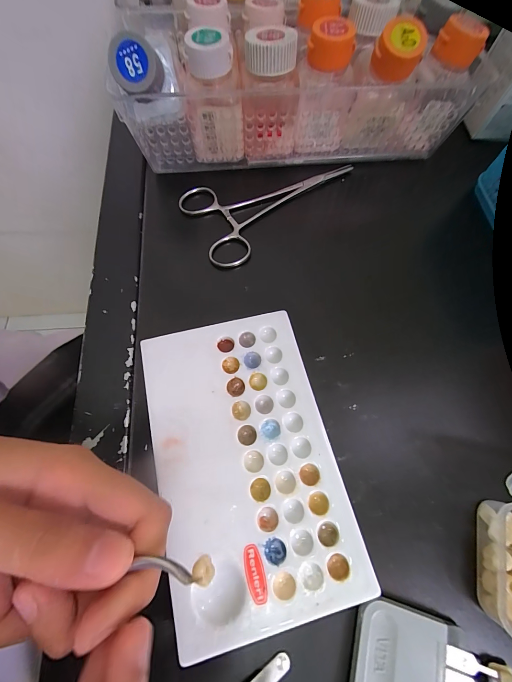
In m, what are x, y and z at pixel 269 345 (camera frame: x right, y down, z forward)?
(0.008, 0.003, 0.172)

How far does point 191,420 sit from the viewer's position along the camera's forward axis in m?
0.155

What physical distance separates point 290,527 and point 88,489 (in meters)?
0.094

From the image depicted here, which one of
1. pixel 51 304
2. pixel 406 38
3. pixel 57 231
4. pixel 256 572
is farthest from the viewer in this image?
pixel 51 304

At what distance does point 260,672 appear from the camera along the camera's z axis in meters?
0.125

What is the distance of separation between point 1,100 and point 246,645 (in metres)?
0.637

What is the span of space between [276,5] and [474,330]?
0.334 metres

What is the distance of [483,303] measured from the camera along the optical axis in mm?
288

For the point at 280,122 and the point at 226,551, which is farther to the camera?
the point at 280,122

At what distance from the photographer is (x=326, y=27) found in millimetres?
181

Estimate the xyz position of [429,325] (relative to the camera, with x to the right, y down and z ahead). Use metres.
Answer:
(0.203, -0.018, 0.324)

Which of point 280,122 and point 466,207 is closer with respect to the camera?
point 280,122

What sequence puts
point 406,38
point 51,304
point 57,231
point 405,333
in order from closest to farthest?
point 406,38 → point 405,333 → point 57,231 → point 51,304

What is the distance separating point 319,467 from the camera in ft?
0.482

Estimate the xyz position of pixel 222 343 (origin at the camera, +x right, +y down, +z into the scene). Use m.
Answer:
(-0.021, 0.002, 0.172)

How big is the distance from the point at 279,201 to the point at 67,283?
0.716 meters

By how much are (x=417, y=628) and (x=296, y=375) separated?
0.127 meters

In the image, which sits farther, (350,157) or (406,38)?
(350,157)

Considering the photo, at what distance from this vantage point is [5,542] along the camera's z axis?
88 millimetres

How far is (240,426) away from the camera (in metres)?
0.155

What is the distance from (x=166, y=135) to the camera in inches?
7.97

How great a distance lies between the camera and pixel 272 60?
18.6cm

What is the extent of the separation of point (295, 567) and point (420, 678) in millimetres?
67
